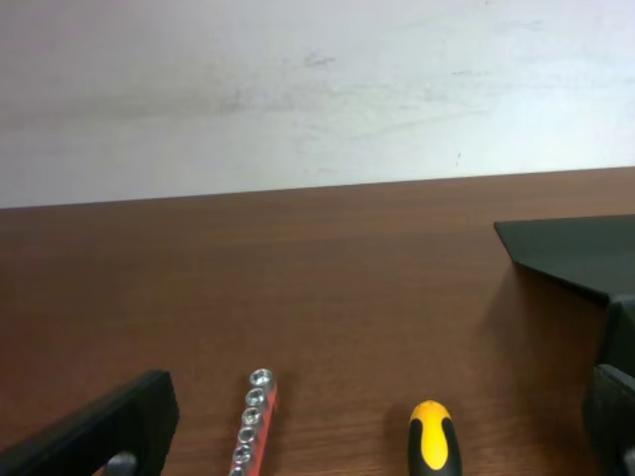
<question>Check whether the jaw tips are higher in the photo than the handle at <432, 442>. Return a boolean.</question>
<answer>true</answer>
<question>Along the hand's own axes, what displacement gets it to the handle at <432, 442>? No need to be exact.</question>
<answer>3 cm right, 13 cm down, 9 cm forward</answer>
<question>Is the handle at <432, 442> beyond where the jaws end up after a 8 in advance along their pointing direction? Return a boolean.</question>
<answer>false</answer>
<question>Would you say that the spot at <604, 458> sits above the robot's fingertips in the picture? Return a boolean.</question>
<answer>false</answer>
